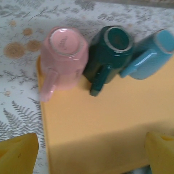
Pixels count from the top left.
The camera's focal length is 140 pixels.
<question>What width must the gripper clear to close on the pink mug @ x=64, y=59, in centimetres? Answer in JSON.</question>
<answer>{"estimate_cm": 7.0}</answer>
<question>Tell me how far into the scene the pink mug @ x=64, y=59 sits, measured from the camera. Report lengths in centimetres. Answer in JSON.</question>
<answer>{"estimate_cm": 19.6}</answer>
